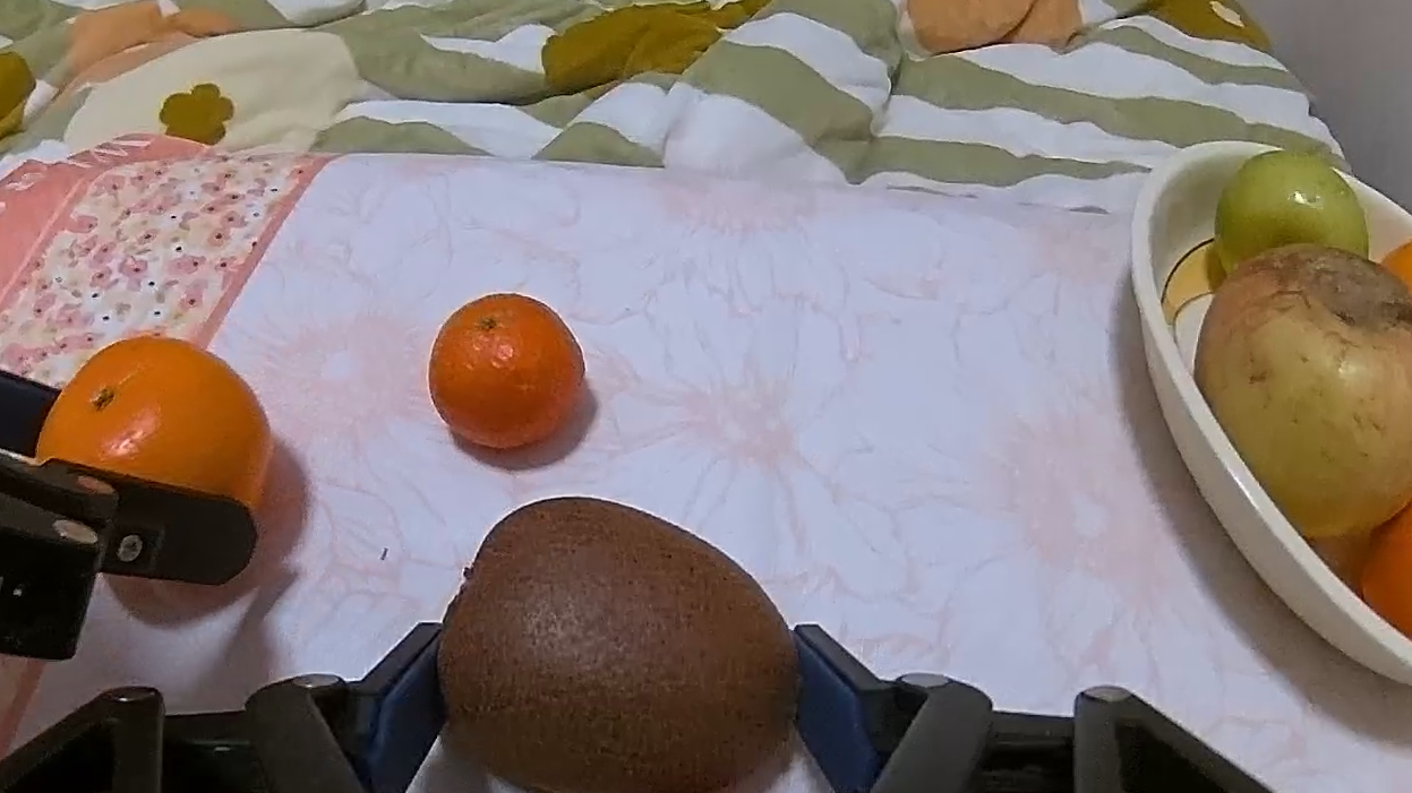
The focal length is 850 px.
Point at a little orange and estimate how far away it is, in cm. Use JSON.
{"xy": [506, 370], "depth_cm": 18.5}
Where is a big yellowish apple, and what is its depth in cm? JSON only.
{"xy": [1321, 390], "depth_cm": 12.9}
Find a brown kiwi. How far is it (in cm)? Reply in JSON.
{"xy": [616, 651], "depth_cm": 12.2}
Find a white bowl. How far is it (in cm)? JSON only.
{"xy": [1203, 447], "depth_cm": 15.5}
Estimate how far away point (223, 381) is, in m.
0.17
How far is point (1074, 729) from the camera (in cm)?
8.0
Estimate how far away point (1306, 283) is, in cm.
13.9
